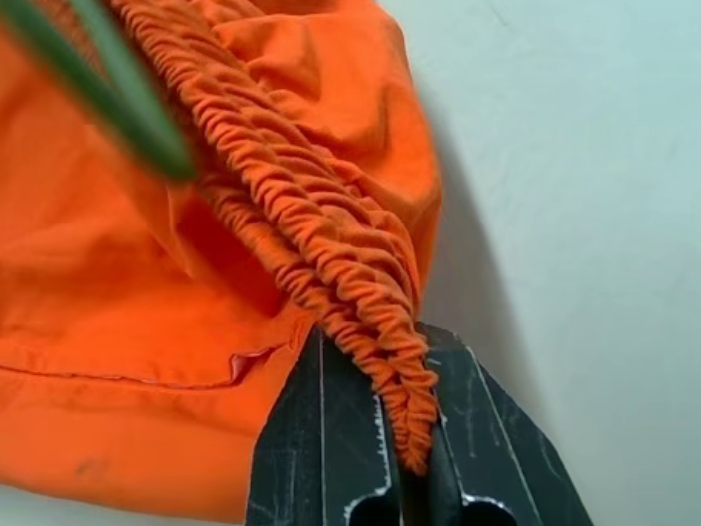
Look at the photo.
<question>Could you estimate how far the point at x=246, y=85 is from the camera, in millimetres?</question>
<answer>It's about 92mm away.</answer>
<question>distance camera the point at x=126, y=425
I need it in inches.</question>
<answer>That's 6.0in.</answer>
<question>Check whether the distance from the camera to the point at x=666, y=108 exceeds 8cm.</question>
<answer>Yep.</answer>
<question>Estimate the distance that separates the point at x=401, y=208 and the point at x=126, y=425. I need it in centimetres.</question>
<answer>That's roughly 9.5cm.</answer>
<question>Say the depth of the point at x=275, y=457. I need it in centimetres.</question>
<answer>6.1cm.</answer>
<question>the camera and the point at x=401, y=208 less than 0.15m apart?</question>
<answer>Yep.</answer>
